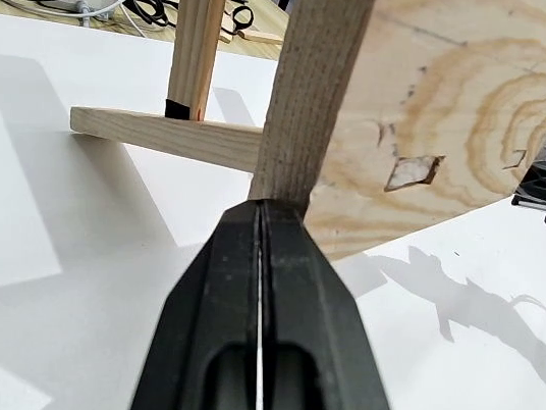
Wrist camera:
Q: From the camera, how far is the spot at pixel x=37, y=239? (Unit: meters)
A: roughly 0.170 m
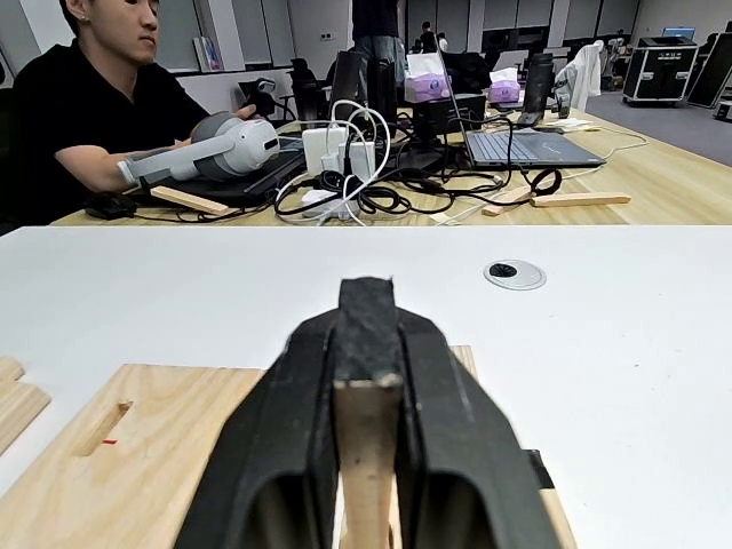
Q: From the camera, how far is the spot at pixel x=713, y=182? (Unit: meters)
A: roughly 0.534 m
